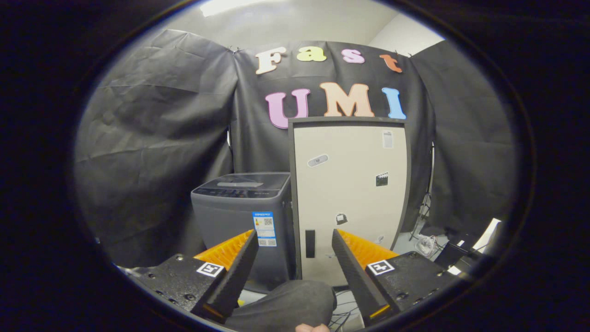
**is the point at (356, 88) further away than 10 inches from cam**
yes

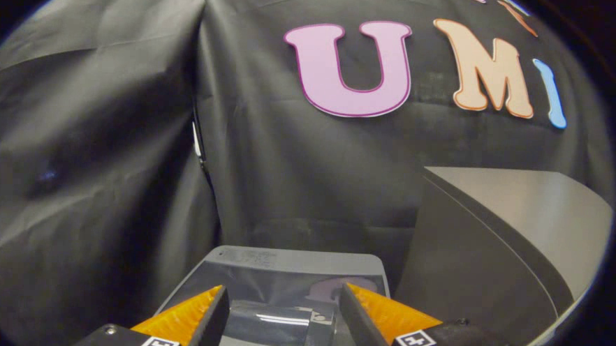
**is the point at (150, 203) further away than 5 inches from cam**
yes

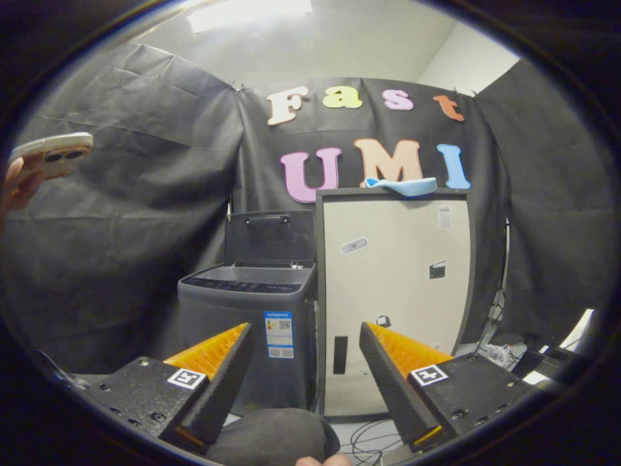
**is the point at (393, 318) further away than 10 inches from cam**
yes

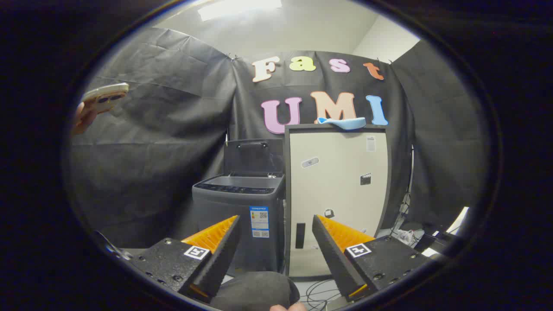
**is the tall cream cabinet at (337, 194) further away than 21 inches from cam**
no

